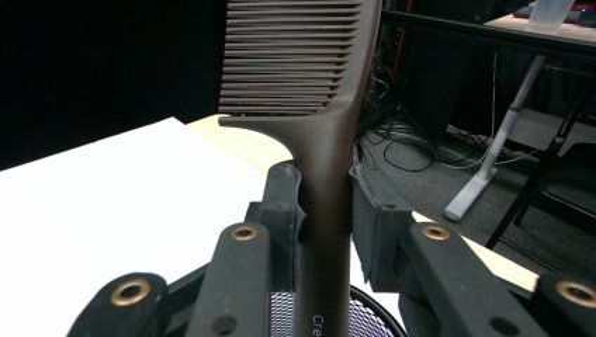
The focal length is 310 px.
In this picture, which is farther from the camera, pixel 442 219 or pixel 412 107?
pixel 412 107

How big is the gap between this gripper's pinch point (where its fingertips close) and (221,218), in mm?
227

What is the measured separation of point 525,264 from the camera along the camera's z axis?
1052mm

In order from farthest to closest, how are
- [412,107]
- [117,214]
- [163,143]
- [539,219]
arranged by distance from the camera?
1. [412,107]
2. [539,219]
3. [163,143]
4. [117,214]

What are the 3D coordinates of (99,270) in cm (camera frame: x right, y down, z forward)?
(-17.0, 8.8, 26.0)

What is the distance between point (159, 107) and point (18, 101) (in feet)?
1.05

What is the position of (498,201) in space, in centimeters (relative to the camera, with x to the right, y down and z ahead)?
(89.3, 14.9, 134.9)

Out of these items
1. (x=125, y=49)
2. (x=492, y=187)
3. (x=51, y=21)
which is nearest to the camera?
(x=51, y=21)

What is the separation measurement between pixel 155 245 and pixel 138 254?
0.02 m

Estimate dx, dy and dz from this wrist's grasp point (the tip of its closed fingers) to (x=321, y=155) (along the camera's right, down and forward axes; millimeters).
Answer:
(-1, -11, -16)

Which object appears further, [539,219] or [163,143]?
[539,219]

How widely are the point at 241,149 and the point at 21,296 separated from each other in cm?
27.4

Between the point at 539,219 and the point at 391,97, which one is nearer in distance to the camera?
the point at 539,219

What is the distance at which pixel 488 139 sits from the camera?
5.318 ft

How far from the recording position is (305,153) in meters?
0.10

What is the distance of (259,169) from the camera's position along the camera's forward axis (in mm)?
397

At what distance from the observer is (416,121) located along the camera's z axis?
1.68m

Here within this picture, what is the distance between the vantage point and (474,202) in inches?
52.68

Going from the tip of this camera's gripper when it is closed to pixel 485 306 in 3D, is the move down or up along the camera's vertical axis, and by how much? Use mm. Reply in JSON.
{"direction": "down", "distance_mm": 16}

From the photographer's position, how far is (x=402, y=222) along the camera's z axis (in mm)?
74

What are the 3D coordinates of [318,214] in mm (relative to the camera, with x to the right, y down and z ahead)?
(7, 15, 97)

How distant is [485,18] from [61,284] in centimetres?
129.4

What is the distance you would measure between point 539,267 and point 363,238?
51.10 inches

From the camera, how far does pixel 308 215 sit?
0.322 ft

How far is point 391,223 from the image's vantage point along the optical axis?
7.4cm

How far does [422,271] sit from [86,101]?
0.89m

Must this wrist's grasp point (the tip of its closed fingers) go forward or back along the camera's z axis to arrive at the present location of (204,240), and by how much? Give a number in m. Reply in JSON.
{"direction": "forward", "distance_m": 0.179}
